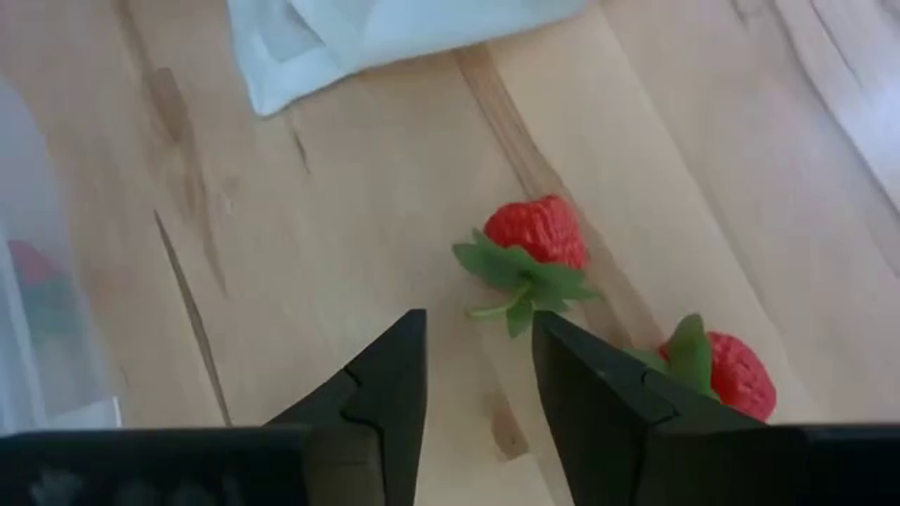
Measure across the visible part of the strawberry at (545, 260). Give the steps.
Physical size ~ 3.1 cm
Opposite edges: (481, 277), (585, 251)
Apparent size = sqrt((585 - 481)**2 + (277 - 251)**2) = 107 px
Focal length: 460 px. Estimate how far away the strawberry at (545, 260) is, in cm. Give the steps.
Depth = focal length * physical size / apparent size = 460 * 3.1 / 107 = 13.3 cm
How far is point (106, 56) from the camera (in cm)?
16.7
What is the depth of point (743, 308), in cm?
14.7
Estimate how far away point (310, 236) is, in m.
0.15
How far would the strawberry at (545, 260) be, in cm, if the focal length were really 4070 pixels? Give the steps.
Depth = focal length * physical size / apparent size = 4070 * 3.1 / 107 = 117.9 cm
